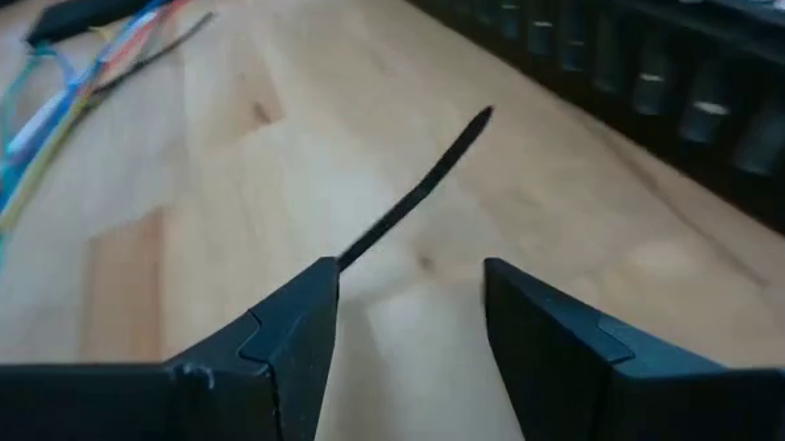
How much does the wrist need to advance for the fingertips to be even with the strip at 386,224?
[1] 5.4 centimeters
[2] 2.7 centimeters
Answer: 2
